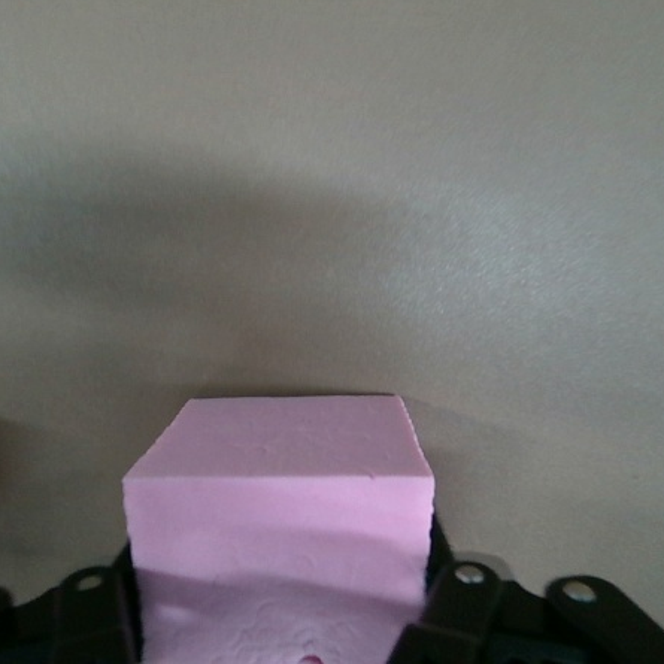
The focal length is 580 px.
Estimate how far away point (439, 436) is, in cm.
17.3
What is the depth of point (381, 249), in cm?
16.7
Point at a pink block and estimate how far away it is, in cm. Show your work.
Location: (279, 511)
Opposite edges: (129, 529), (428, 529)
Span in pixels = 428 - 129 = 299 px
Real span ~ 6.0 cm
Distance = focal length * real span / span in pixels = 580 * 6.0 / 299 = 11.6 cm
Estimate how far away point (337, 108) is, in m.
0.163
